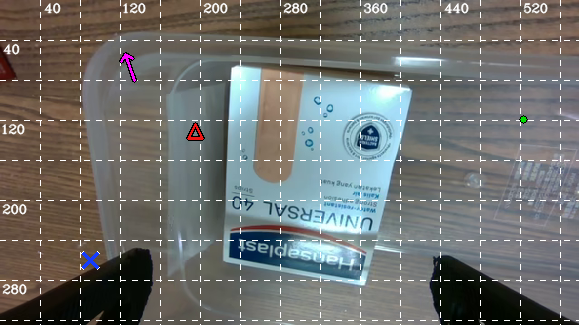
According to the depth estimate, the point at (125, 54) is 6.8 in from the camera.
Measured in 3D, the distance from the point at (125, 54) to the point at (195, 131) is 2.4 in.
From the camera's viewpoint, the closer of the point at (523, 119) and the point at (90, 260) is the point at (523, 119).
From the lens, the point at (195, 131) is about 7.1 in away.
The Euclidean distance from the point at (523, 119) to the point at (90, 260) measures 12.4 in.
